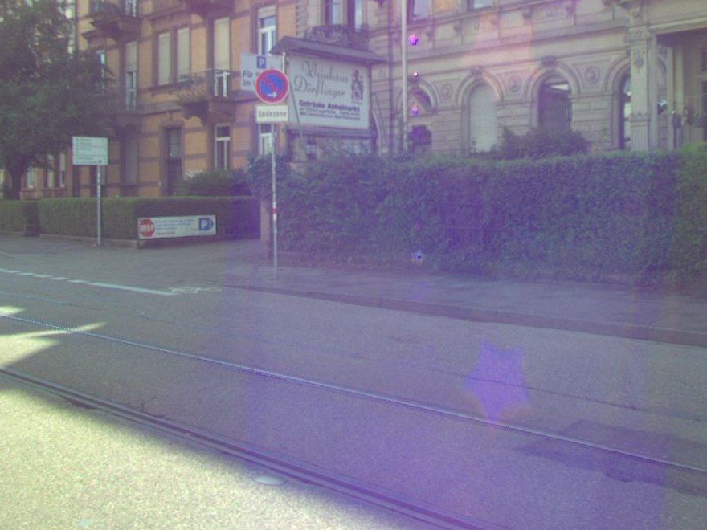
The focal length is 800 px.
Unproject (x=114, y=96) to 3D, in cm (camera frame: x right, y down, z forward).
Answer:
(-991, -683, 3353)

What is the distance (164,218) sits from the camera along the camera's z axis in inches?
882

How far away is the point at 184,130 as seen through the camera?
98.7ft

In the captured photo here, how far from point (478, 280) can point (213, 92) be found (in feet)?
60.1

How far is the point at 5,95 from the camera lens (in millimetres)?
29010

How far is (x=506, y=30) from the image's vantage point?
19.6 m

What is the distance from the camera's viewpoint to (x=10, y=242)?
28.4 metres

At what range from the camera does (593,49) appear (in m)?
18.0

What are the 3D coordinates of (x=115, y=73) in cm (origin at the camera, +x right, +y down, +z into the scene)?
(-989, -777, 3350)

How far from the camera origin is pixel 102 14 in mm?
32476

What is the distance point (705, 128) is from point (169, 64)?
20783mm

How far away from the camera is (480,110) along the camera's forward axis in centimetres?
2077

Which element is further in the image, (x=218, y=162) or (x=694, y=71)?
(x=218, y=162)

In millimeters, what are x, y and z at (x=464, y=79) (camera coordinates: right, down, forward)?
(2958, -4780, 20701)

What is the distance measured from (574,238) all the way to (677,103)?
20.5ft

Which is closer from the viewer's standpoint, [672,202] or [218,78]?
[672,202]

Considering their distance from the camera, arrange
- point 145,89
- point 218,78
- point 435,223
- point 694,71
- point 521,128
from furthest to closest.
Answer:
point 145,89 → point 218,78 → point 521,128 → point 694,71 → point 435,223

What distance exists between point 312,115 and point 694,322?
10817 mm

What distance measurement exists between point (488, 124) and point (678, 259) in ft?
33.7

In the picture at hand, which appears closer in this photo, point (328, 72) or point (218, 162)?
point (328, 72)

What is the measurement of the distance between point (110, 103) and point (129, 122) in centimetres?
248

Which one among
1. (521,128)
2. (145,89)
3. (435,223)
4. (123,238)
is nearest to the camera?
(435,223)

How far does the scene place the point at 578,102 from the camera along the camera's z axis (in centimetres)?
1843
